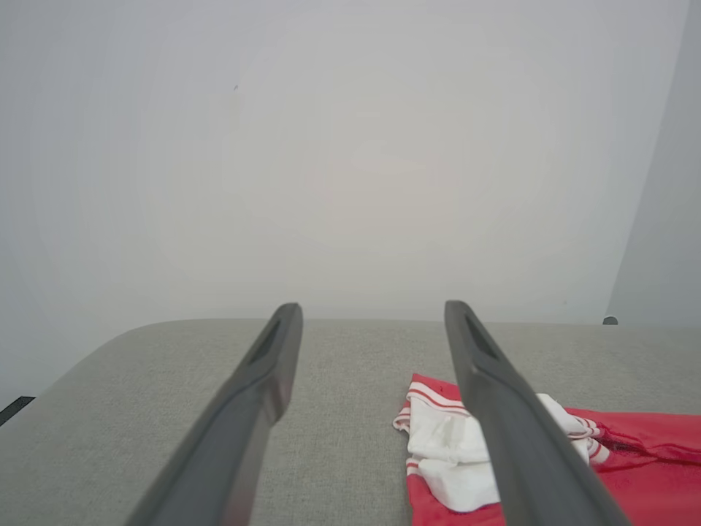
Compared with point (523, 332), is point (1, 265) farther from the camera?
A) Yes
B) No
A
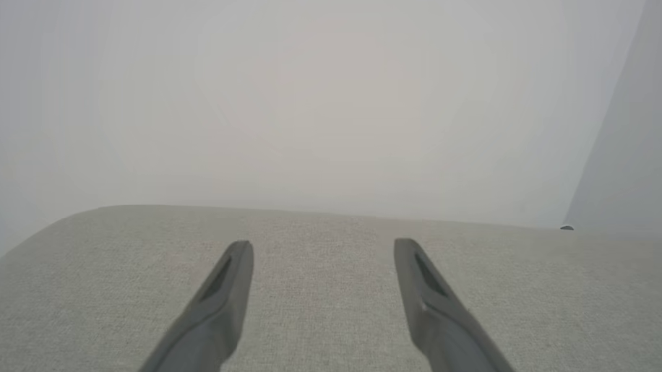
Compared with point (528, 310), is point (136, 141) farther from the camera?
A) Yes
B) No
A
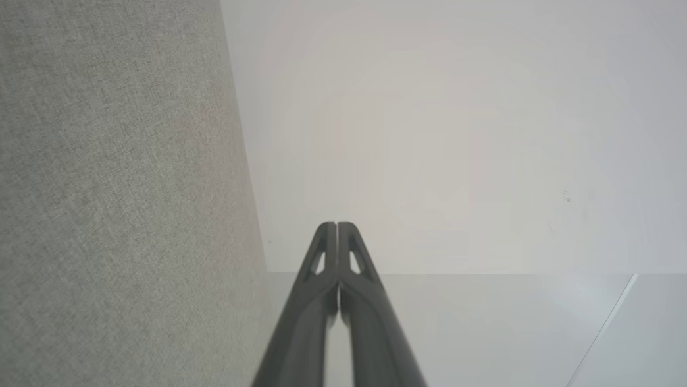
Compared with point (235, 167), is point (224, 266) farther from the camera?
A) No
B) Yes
A
